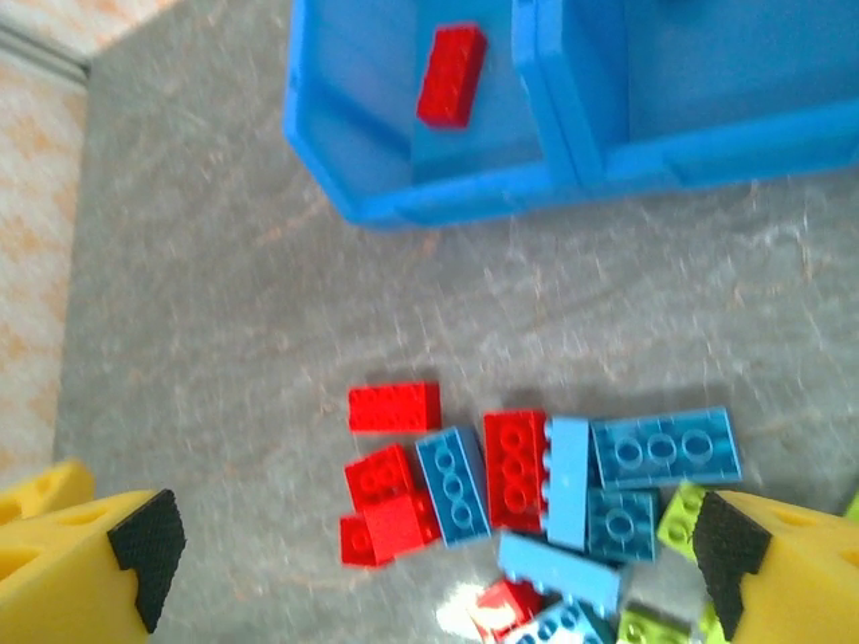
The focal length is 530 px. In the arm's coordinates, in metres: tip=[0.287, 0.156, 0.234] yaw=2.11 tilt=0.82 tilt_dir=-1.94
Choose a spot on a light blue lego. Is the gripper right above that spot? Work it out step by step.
Light blue lego: at (658, 450)
Spot straight below the gripper: (658, 443)
Offset right in the image: about -0.001 m
Offset up in the image: about -0.004 m
Image right, in the arm's axes = (cos(yaw), sin(yaw)) = (cos(2.11), sin(2.11)) = (-0.513, 0.858)
Image up, in the arm's axes = (-sin(yaw), cos(yaw)) = (-0.858, -0.513)
Move = offset right * image right + offset up * image up = -0.001 * (-0.513, 0.858) + (-0.004) * (-0.858, -0.513) = (0.004, 0.001) m
Target = tip + move = (0.287, 0.156) + (0.004, 0.001) = (0.291, 0.157) m
Length of the move = sqrt(0.004^2 + 0.001^2) = 0.004 m
Lined up (within 0.02 m)? 0.004 < 0.02, so yes
